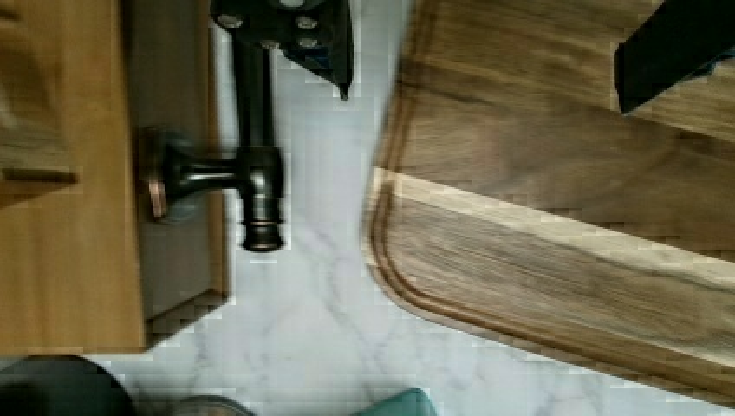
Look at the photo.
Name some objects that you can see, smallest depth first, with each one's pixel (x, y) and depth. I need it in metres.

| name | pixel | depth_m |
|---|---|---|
| wooden drawer | [84, 267] | 0.245 |
| black round object | [32, 385] | 0.339 |
| wooden cutting board | [512, 201] | 0.344 |

